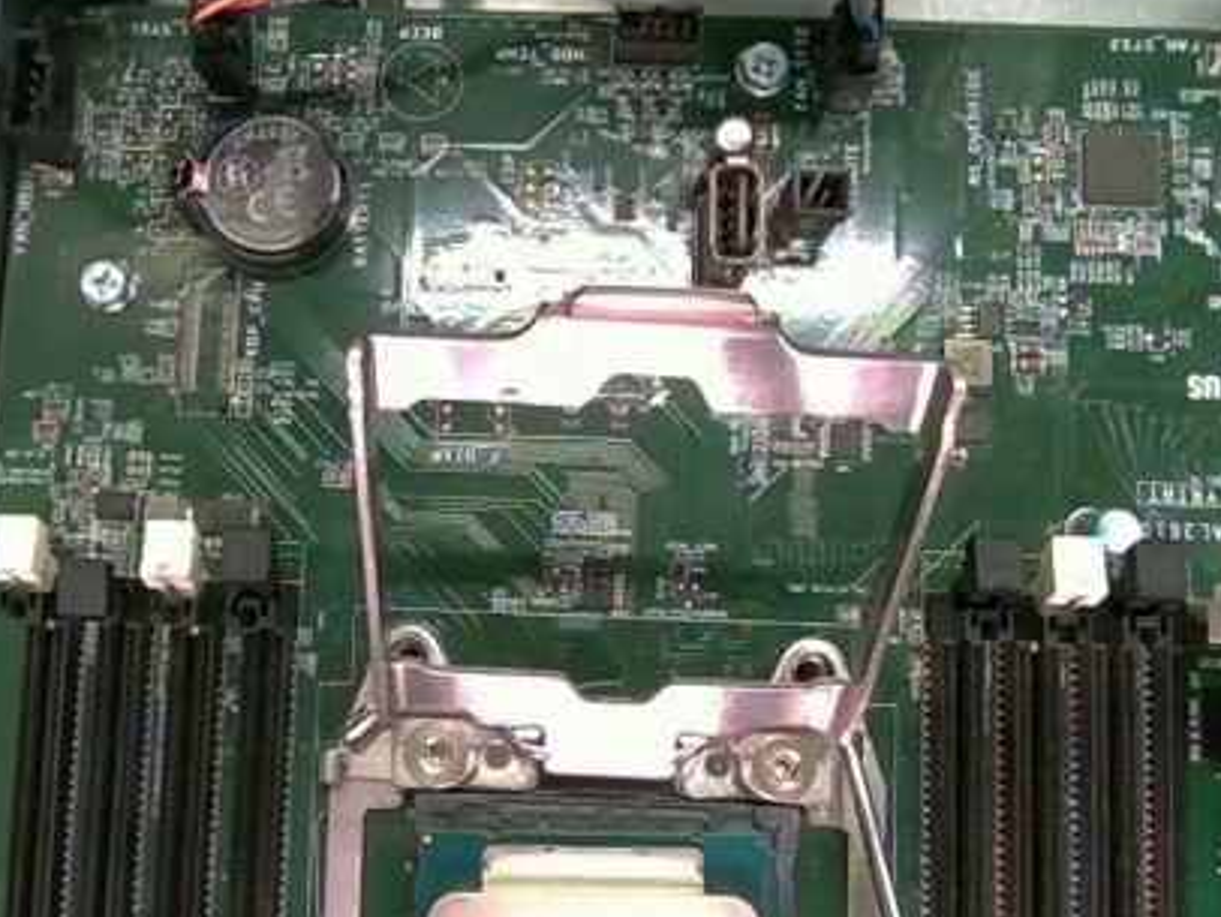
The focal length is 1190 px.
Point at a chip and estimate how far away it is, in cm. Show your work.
Position in the image: (1123, 172)
Opposite edges: (1081, 166), (1162, 166)
Size in the image = 1162 − 1081 = 81 px
Actual size ≈ 1.2 cm
Distance from the camera = focal length × actual size / size in the image = 1190 × 1.2 / 81 = 17.6 cm
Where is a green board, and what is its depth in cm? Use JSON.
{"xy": [627, 542], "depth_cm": 16.7}
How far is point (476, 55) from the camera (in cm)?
17.7
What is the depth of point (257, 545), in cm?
15.2
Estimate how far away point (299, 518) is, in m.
0.169
